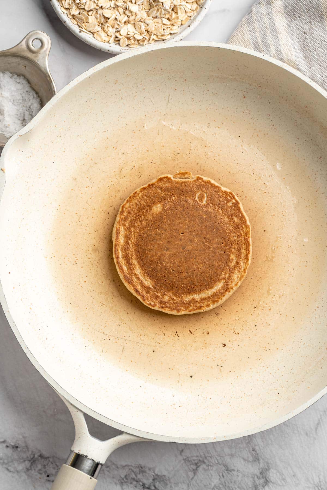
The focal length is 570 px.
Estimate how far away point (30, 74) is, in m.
0.443
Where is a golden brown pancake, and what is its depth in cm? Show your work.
Position in the image: (182, 243)
Opposite edges: (169, 175), (194, 312)
Apparent size = √((194 - 169)² + (312 - 175)²) = 139 px
Real size ≈ 10.5 cm
Depth = focal length · real size / apparent size = 570 · 10.5 / 139 = 43.1 cm
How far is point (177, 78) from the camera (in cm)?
43.0
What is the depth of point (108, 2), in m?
0.442
